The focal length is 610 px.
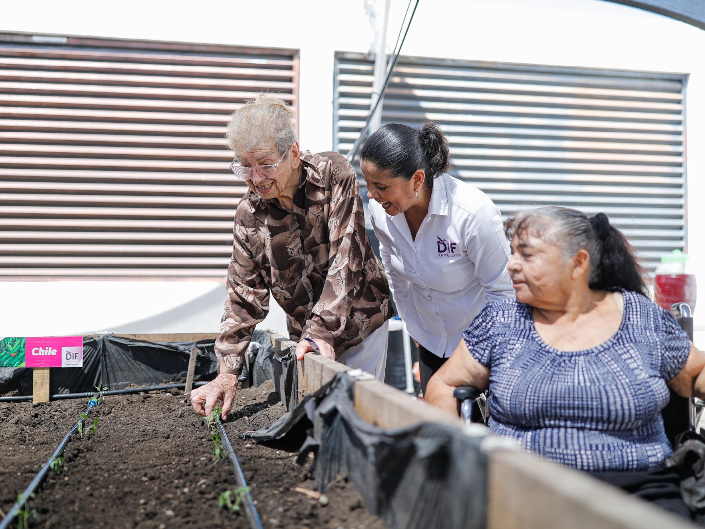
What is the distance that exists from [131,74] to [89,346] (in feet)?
8.69

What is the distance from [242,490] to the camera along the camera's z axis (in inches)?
66.3

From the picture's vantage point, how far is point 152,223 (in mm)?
5506

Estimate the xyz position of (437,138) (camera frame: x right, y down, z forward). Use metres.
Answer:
(0.35, -0.52, 2.53)

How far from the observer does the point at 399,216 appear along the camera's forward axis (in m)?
2.70

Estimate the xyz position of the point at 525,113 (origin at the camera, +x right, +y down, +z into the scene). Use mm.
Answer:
(1708, -1491, 6080)

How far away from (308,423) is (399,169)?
1.01m

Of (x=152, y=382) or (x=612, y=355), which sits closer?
(x=612, y=355)

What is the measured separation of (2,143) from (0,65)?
665 millimetres

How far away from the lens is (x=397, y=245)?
278 centimetres

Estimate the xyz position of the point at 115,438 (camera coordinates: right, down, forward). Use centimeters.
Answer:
(-109, 80, 280)

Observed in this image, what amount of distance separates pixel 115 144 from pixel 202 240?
1.15m

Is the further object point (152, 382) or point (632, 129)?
point (632, 129)

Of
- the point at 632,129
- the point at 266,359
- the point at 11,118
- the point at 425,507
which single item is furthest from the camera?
the point at 632,129

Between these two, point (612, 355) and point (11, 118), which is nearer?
point (612, 355)

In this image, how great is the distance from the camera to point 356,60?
226 inches

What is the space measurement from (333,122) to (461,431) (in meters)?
4.82

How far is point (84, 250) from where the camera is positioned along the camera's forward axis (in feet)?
17.7

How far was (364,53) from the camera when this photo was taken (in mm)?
5682

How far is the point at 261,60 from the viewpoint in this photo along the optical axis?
5641 millimetres

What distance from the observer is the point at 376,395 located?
166 centimetres

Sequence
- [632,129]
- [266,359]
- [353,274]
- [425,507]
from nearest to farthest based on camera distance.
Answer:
[425,507], [353,274], [266,359], [632,129]

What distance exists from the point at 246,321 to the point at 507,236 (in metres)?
1.21
